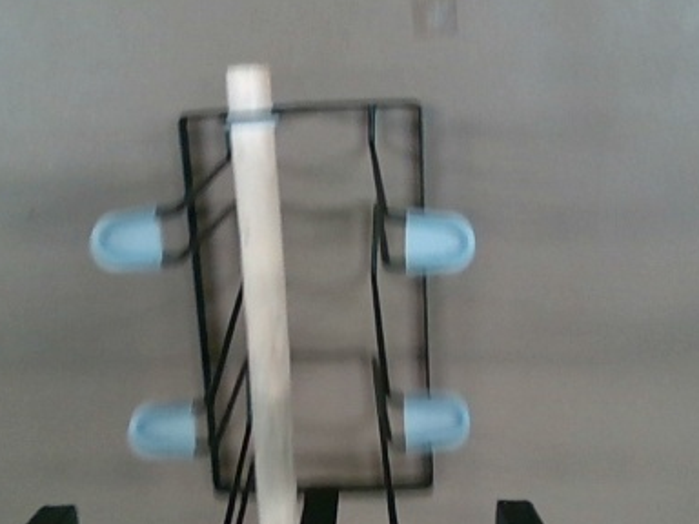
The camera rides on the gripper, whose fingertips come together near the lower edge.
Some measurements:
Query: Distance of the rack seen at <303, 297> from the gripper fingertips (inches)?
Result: It measures 9.5 in.
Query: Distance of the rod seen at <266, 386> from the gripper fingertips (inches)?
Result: It measures 2.5 in.
